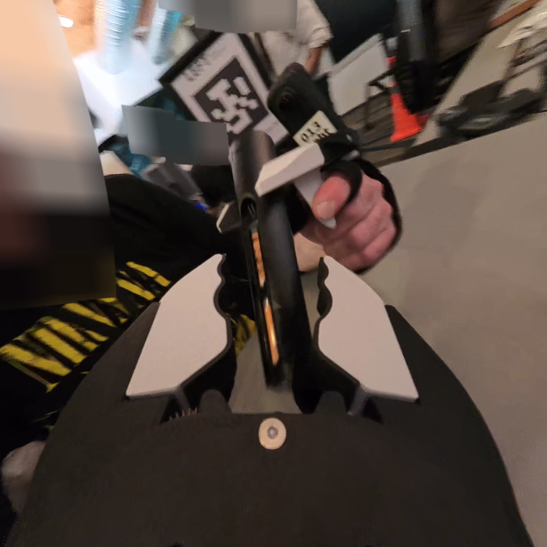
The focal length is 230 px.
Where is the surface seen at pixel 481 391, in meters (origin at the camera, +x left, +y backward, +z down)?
(-0.164, -0.180, 0.093)

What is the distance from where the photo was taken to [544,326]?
0.610 feet

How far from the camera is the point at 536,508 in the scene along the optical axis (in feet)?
0.438

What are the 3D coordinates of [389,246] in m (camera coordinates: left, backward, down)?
(-0.108, -0.214, -0.026)

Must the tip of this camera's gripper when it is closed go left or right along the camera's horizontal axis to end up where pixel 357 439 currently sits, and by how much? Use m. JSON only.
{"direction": "right", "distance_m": 0.018}

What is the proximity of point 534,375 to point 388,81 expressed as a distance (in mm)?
4770

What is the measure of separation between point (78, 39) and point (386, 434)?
18.704ft

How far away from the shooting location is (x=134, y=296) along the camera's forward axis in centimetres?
33.6

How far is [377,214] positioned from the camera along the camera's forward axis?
20.1 cm

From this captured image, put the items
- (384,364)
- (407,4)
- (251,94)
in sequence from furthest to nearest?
(407,4) > (251,94) > (384,364)

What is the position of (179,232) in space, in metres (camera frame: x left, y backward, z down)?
(0.163, -0.396, -0.070)

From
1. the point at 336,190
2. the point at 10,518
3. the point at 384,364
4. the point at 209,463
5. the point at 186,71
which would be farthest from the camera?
the point at 186,71

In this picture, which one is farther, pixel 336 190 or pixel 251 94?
pixel 251 94

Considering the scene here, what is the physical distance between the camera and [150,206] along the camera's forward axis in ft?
1.221

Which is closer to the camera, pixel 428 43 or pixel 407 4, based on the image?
pixel 407 4

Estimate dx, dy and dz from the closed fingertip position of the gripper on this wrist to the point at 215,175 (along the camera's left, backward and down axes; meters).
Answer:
(0.432, -1.557, -0.721)

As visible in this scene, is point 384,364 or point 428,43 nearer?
point 384,364

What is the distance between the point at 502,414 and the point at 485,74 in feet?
3.766

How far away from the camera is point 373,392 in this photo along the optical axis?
62 mm

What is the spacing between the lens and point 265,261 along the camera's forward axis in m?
0.140

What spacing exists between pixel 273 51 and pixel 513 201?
184.8 cm

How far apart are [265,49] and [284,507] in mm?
2089

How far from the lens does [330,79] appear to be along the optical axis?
4.380m

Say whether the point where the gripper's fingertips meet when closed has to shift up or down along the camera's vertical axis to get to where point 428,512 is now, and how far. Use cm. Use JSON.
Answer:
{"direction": "down", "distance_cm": 5.0}

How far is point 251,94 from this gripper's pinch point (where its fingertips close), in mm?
679

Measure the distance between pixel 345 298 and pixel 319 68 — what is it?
2051 mm

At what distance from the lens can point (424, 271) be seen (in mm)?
285
